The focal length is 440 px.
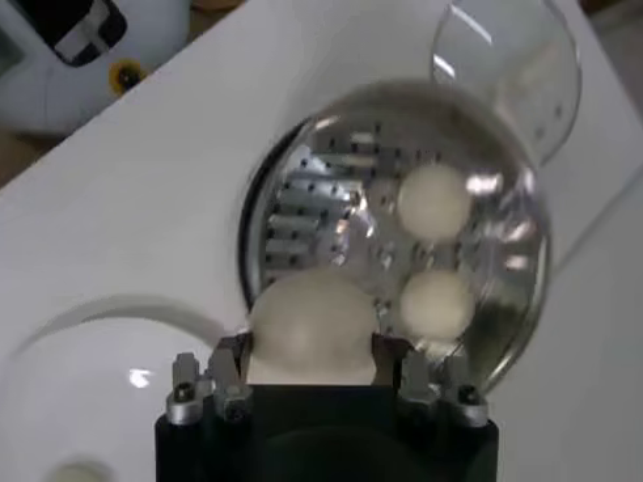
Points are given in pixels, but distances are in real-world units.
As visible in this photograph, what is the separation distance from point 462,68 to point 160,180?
0.47 metres

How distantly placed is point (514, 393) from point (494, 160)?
1.370ft

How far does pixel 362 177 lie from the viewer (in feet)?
1.43

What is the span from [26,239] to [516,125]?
27.49 inches

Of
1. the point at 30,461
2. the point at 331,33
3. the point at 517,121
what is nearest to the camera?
the point at 30,461

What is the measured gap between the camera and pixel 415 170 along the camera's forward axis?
45.3 centimetres

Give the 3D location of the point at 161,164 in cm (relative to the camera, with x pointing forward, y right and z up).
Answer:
(50.7, -19.2, 9.2)

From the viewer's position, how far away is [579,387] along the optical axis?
2.341 ft

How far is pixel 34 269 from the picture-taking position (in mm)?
456

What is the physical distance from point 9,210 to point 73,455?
28.2 cm

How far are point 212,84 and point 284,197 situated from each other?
22.3 cm

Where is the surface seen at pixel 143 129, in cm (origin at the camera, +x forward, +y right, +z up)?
(50.0, -21.1, 13.3)

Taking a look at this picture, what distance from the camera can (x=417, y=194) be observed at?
44.3 centimetres

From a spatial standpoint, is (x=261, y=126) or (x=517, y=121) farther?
(x=517, y=121)

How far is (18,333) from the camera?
44.9cm

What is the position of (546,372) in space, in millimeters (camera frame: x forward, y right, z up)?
(698, 350, -206)

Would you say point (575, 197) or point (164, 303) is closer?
point (164, 303)

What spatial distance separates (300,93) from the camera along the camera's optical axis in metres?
0.57

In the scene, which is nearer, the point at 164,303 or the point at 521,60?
the point at 164,303

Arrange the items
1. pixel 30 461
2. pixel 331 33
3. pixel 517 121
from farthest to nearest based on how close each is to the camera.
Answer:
pixel 517 121
pixel 331 33
pixel 30 461

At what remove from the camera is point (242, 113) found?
21.43 inches

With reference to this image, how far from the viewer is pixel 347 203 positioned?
0.43 metres

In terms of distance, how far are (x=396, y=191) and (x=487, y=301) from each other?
156mm
